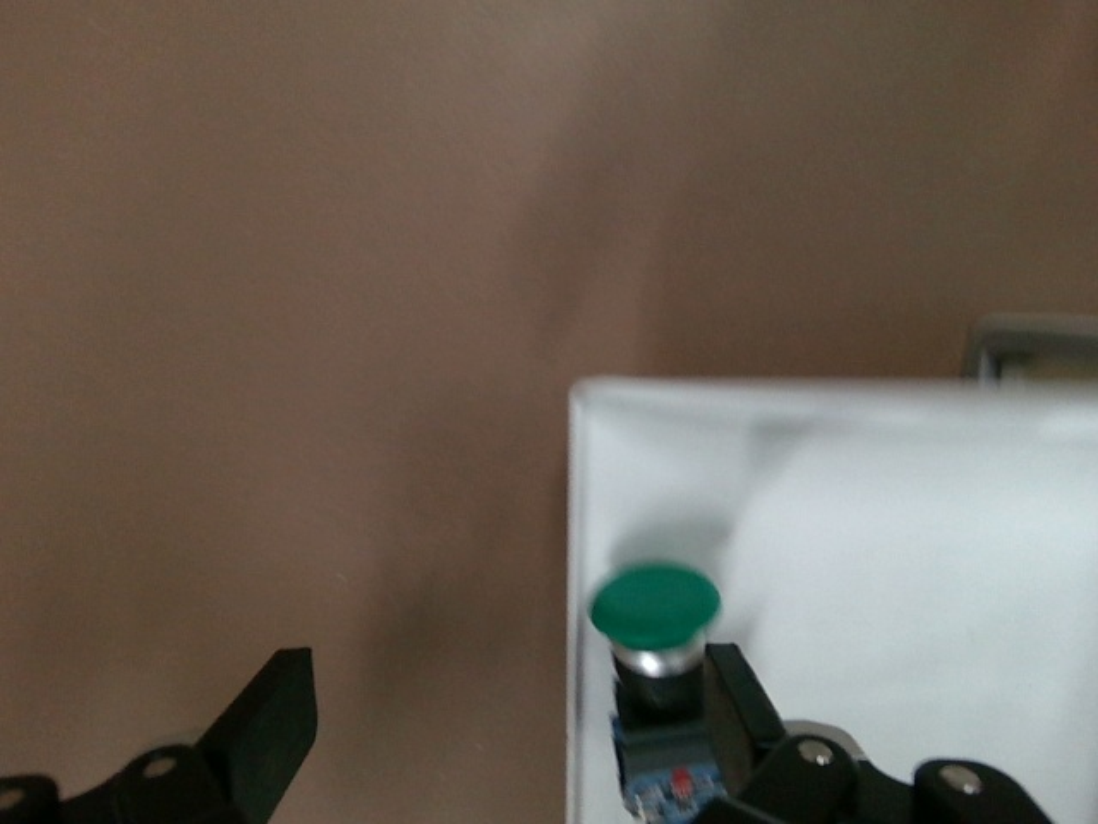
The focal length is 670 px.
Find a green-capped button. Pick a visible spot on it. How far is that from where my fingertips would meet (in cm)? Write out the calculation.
Where the fingertips would meet: at (509, 656), depth ≈ 16.4 cm
Green-capped button: at (654, 605), depth ≈ 21.5 cm
Ahead = object depth − fingertip depth = 21.5 − 16.4 = 5.1 cm
Right of the fingertips ≈ 4.4 cm
Down from the fingertips ≈ 0.2 cm
Straight-line distance = √(ahead² + right² + down²) = √(5.1² + 4.4² + 0.2²) = 6.7 cm
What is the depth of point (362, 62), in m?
0.26
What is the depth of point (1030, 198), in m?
0.27
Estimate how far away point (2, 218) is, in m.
0.27
